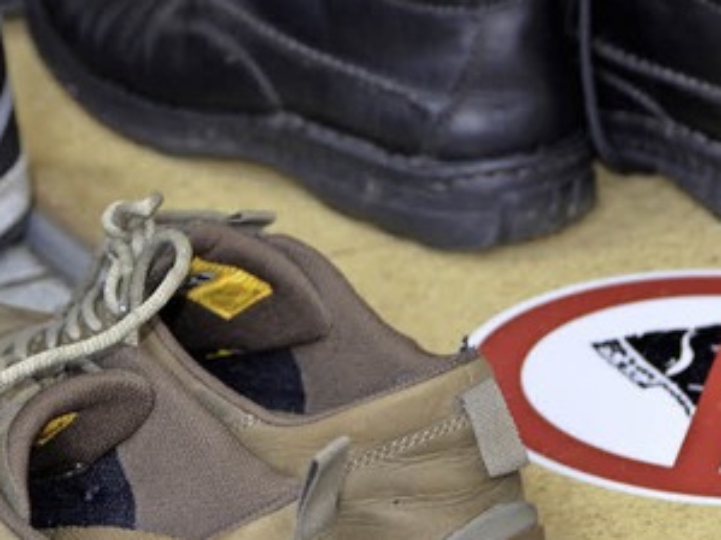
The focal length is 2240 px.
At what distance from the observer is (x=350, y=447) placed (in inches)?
60.4

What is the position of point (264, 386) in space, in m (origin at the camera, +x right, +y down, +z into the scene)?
(-0.07, 0.09, 1.70)

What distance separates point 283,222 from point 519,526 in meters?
0.84

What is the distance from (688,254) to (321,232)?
1.26 feet

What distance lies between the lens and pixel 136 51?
255cm

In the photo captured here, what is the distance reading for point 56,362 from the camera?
4.92 ft

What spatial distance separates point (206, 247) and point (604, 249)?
781 millimetres

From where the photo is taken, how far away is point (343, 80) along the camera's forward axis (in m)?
2.30

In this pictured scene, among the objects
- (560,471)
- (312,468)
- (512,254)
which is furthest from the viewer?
(512,254)

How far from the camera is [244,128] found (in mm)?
2473

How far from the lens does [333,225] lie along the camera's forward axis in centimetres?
239

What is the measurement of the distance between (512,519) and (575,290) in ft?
2.11

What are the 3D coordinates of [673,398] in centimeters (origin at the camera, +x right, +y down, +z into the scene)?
(28, 12, 203)

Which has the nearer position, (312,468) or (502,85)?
(312,468)

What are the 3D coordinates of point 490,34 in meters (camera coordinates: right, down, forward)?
(0.13, -0.23, 2.17)

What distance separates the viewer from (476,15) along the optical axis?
7.10 ft

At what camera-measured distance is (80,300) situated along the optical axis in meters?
1.58

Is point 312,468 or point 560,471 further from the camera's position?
point 560,471

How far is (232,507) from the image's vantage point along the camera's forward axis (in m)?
1.49

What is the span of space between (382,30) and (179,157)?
42cm

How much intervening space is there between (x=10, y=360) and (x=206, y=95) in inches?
38.6

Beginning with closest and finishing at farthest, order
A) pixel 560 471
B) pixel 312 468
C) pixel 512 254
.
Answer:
pixel 312 468 < pixel 560 471 < pixel 512 254

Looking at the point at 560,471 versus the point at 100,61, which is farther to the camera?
the point at 100,61
